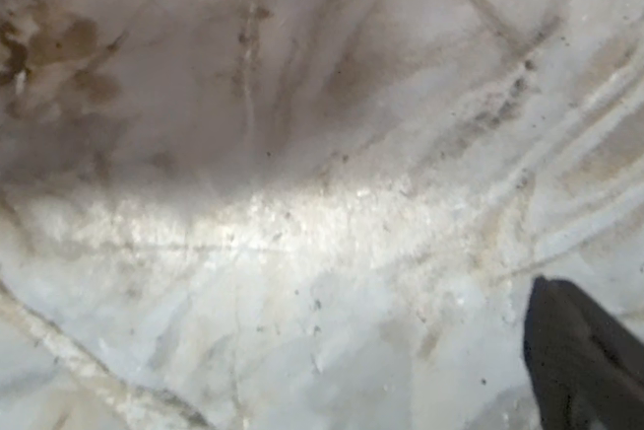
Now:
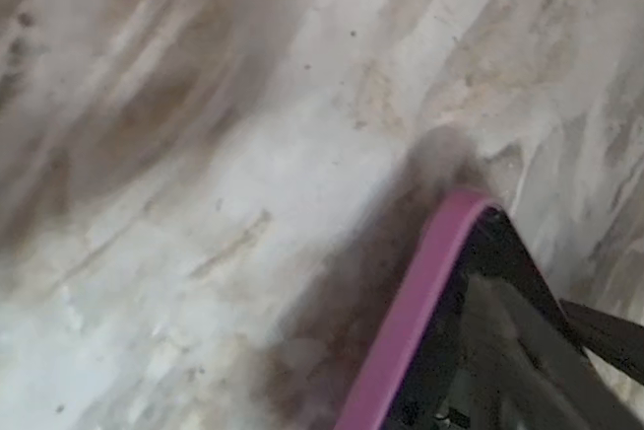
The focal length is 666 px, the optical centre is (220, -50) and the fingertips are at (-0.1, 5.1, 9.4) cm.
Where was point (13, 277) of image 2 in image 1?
[476, 257]
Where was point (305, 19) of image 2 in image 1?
out of view
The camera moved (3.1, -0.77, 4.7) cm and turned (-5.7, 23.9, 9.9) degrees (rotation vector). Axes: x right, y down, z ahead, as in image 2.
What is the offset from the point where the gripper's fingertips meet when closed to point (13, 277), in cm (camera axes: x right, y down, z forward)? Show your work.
Match in image 1: (476, 257)
Lens distortion: small
Without the rotation = (476, 257) rotated by (5.7, -23.9, -9.9) degrees = (221, 140)
Parallax in x = 221 - 13 = 208 px
Pixels from centre = 221 - 220 = 1 px
Depth = (focal length · move right - pixels from centre · move ahead) / parallax = (666 · 3.1 - 1 · 4.7) / 208 = (2064.6 - 4.7) / 208 = 2059.9 / 208 = 9.9 cm
Right of the camera ≈ -3.1 cm
Down from the camera ≈ 4.5 cm
From the fingertips = (right, down, depth) - fingertips = (-3.1, 4.5, 9.9) - (-0.1, 5.1, 9.4) = (-3.0, -0.6, 0.5) cm
Would closing now pinch that exact spot? maybe
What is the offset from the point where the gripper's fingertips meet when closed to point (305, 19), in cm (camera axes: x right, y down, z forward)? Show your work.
Match in image 1: out of view, so can't triangulate
Depth by eye ≈ 12.2 cm
Right of the camera = (x - centre x) · depth / focal length = (305 - 220) · 12.2 / 666 = 1.6 cm
Down from the camera = (y - centre y) · depth / focal length = (19 - (-50)) · 12.2 / 666 = 1.3 cm
From the fingertips = (right, down, depth) - fingertips = (1.6, 1.3, 12.2) - (-0.1, 5.1, 9.4) = (1.7, -3.8, 2.8) cm
Would closing now pinch that exact spot? no
